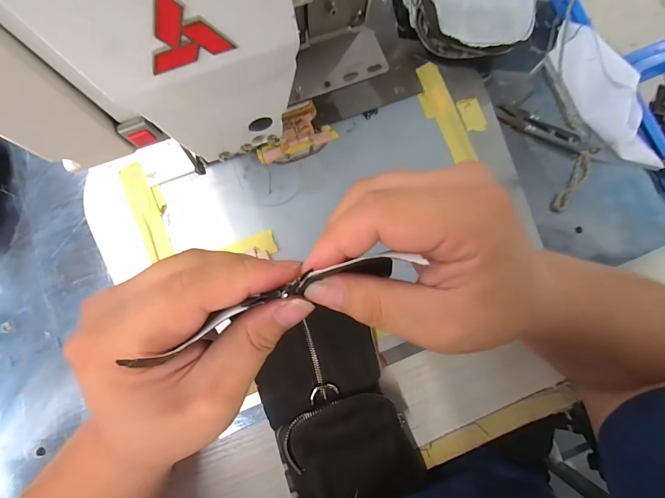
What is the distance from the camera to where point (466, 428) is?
340mm

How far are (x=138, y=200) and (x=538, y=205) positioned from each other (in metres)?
0.422

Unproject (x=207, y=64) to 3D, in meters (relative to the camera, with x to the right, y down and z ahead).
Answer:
(-0.059, -0.087, 0.154)

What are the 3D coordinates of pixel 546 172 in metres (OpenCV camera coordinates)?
(0.235, -0.084, 0.358)

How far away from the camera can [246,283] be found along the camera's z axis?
0.438 ft

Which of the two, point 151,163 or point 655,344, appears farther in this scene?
point 151,163

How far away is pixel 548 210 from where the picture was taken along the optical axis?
0.355m

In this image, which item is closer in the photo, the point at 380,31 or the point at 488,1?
the point at 488,1

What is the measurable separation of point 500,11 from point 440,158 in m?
0.150

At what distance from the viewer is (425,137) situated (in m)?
0.360

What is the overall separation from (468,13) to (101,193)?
1.363 feet

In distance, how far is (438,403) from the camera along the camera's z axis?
13.47 inches

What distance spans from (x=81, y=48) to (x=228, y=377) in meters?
0.145

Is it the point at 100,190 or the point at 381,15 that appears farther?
the point at 381,15

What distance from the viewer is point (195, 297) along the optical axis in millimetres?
127

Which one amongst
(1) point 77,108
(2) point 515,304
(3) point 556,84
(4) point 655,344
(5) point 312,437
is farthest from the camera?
(3) point 556,84

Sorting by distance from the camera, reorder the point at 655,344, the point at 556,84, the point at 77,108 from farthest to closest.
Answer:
1. the point at 556,84
2. the point at 655,344
3. the point at 77,108

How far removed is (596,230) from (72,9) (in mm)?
452

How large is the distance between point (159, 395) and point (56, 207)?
30.4 centimetres

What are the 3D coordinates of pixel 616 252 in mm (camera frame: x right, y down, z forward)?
(307, 4, 353)

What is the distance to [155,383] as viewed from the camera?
133 mm

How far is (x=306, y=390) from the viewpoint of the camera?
31.2 centimetres

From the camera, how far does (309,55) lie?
1.063ft
